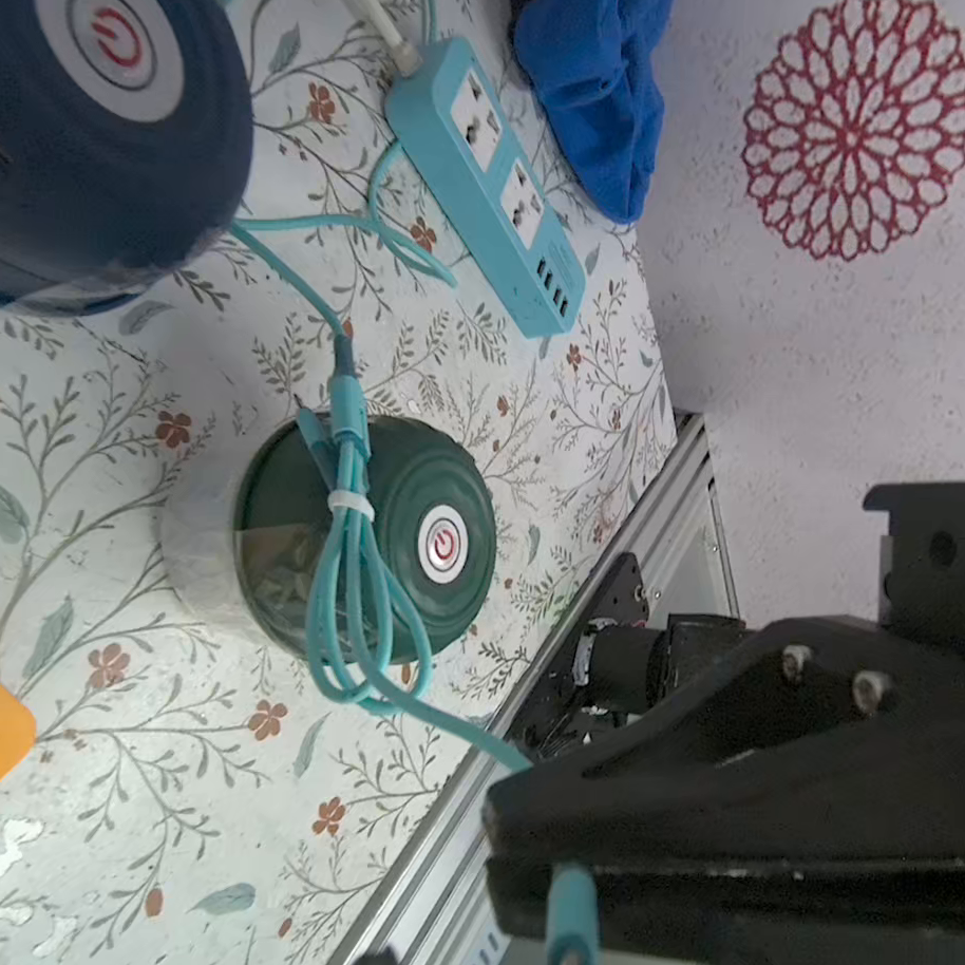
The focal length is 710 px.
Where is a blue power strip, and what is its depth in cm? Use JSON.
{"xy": [442, 108], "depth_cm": 33.5}
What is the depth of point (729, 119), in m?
0.583
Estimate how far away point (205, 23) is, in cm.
16.1
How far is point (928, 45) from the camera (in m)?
0.503
